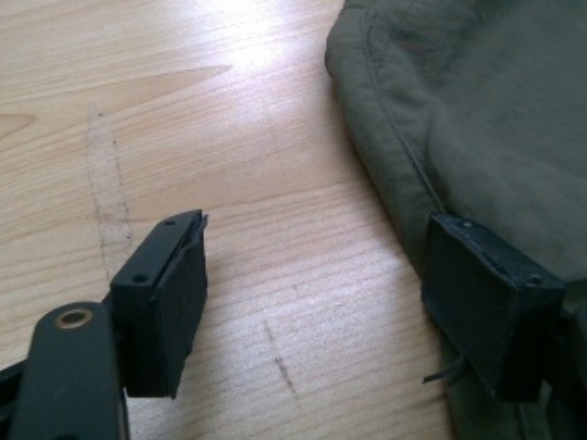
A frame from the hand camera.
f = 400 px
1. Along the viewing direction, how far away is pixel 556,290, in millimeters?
64
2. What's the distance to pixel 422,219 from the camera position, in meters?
0.098
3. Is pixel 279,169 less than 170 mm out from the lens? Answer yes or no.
yes
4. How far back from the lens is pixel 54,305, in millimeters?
107
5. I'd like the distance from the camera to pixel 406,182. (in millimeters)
100
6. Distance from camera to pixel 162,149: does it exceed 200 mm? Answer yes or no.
no
